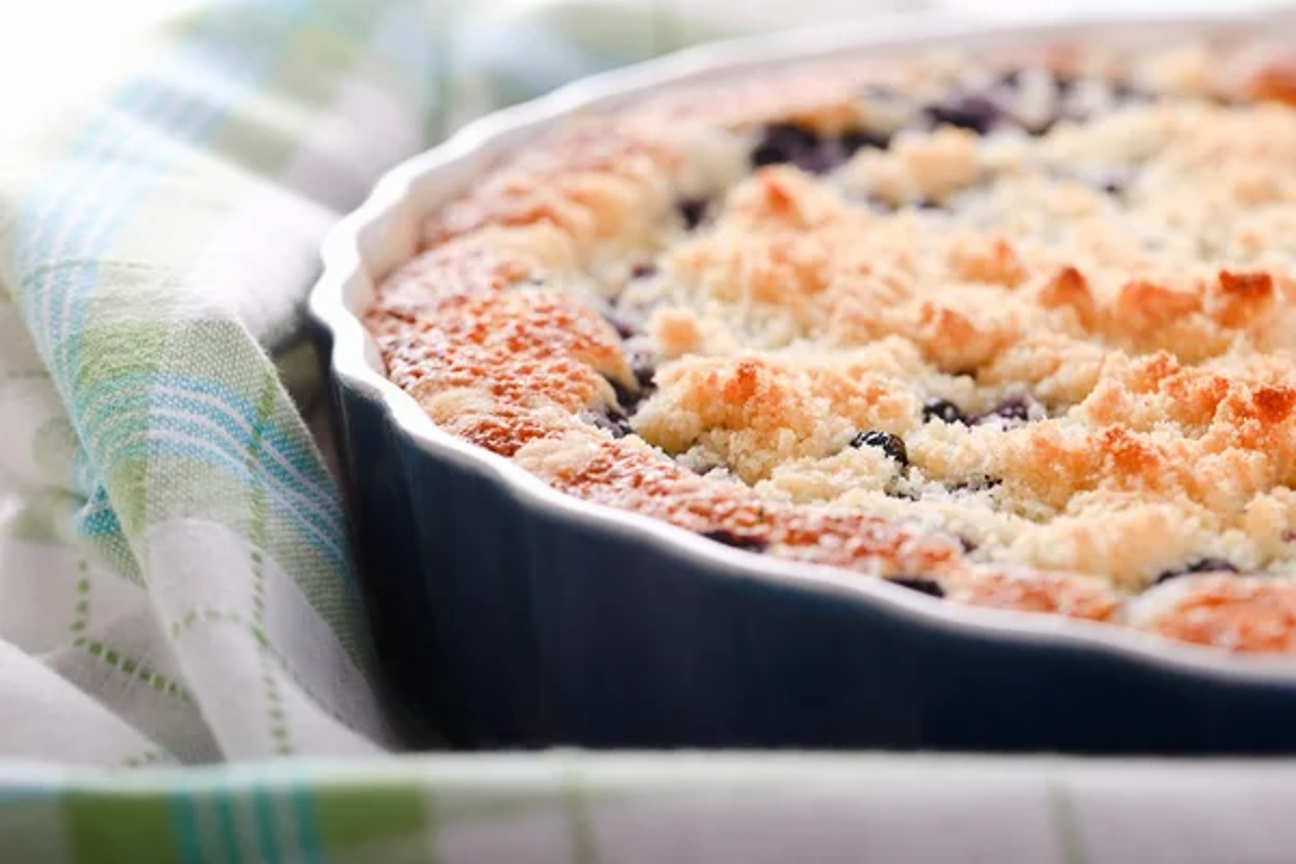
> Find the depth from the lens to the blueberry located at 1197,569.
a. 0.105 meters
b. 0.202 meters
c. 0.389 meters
c. 0.389 meters
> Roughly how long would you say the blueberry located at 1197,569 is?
0.011 meters
